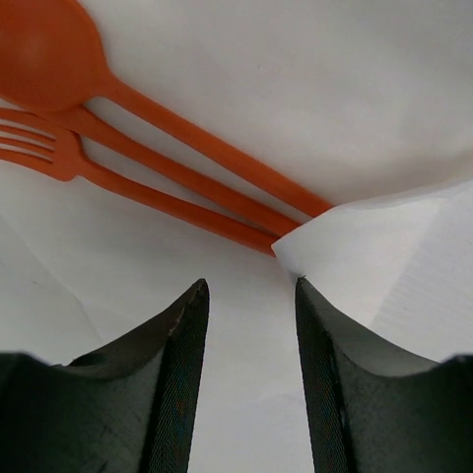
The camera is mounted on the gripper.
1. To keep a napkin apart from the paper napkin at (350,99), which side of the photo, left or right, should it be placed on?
Left.
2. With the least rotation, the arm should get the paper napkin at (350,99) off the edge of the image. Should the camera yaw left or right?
Left.
